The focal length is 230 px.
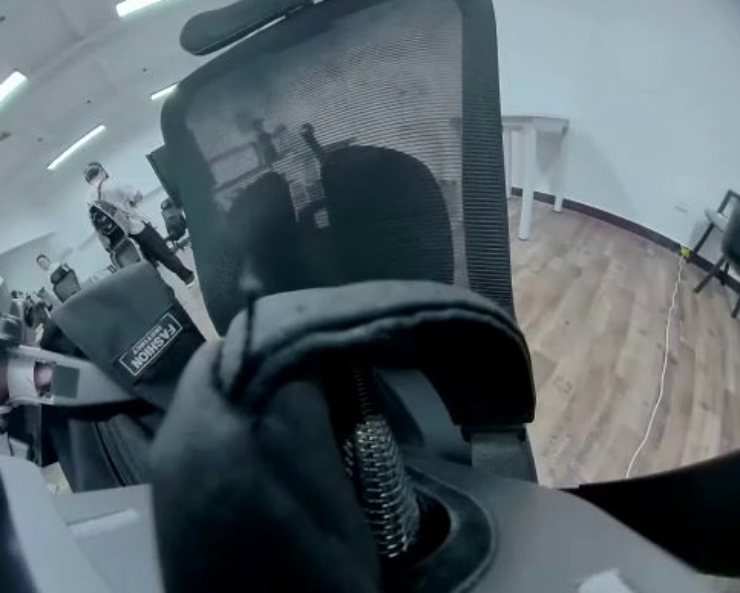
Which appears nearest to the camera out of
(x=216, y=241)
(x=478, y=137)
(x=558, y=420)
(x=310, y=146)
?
(x=478, y=137)

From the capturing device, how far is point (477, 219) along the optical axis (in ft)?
0.759

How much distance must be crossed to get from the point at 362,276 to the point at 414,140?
163 mm

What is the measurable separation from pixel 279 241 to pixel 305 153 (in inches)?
4.41

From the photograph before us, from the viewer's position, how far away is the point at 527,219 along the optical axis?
1.349 meters

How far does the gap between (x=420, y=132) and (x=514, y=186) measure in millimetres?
2508

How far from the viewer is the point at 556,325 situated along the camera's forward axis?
85.8 cm

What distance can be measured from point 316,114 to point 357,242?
0.167 meters

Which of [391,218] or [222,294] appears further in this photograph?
[222,294]

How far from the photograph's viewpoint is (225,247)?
0.305 metres

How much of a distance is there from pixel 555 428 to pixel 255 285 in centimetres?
90.0

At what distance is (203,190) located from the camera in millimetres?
295

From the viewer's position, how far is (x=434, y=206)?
9.37 inches

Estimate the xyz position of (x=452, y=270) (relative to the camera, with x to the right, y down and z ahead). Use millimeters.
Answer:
(92, -30, 255)

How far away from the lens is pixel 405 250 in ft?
0.848

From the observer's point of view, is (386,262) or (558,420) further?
(558,420)

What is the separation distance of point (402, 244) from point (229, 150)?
11.03 inches

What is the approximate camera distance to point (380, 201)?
0.248 m

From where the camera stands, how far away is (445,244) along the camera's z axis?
9.74 inches

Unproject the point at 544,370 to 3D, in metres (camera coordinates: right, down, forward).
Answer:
(0.647, 0.250, 0.723)

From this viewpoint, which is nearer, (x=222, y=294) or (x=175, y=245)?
(x=222, y=294)

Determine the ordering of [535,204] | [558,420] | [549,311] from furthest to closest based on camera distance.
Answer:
[535,204] > [549,311] > [558,420]

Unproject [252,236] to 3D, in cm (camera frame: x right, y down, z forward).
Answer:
(-15.9, -8.5, 29.2)
